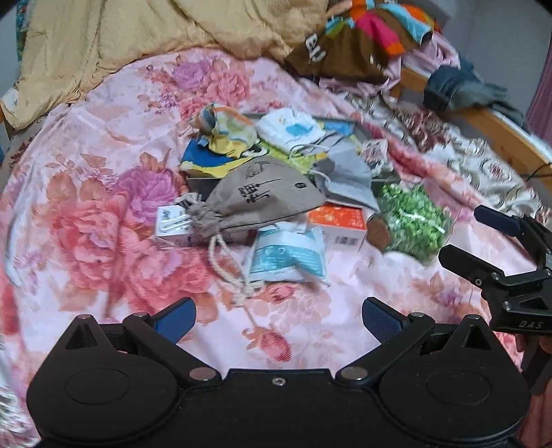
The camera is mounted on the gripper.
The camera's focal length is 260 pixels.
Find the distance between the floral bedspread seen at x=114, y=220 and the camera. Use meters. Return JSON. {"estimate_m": 0.266}
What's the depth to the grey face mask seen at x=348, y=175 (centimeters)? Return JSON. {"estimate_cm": 35.0}
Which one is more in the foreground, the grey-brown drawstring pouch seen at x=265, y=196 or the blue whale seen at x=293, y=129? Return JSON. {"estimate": "grey-brown drawstring pouch"}
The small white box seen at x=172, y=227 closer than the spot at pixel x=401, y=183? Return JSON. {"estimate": true}
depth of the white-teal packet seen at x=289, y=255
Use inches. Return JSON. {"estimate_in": 10.0}
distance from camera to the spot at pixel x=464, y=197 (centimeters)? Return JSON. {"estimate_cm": 38.6}
